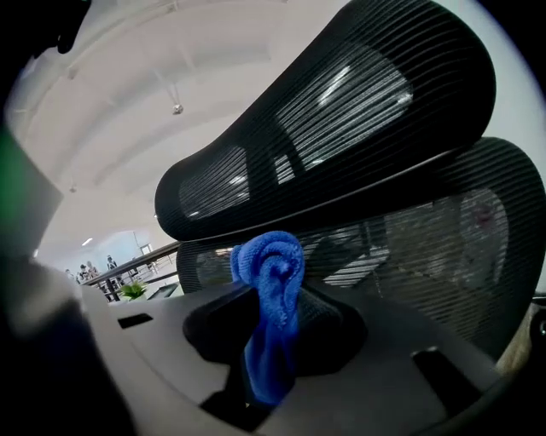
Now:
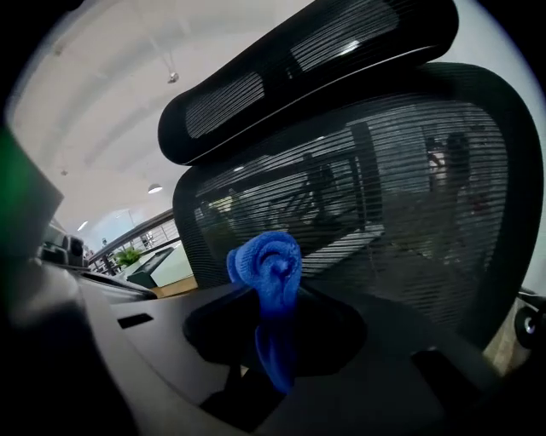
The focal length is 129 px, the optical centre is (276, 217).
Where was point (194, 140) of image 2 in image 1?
[187, 216]
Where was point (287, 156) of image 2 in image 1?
hidden
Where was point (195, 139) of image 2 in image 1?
[188, 215]
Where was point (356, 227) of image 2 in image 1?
moved
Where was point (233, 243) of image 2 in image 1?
hidden
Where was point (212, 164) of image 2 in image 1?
[208, 237]
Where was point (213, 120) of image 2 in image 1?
[205, 199]
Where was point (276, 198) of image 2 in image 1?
hidden
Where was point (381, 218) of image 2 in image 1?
moved
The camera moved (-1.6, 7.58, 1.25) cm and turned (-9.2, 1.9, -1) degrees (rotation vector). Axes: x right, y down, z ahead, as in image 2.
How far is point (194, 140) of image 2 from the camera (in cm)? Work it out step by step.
In image 1: (187, 216)
Lens distortion: too large to triangulate
Depth by eye ≈ 14.8 cm
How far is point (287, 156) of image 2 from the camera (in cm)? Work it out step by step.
In image 1: hidden, so can't triangulate
Depth by eye ≈ 11.7 cm
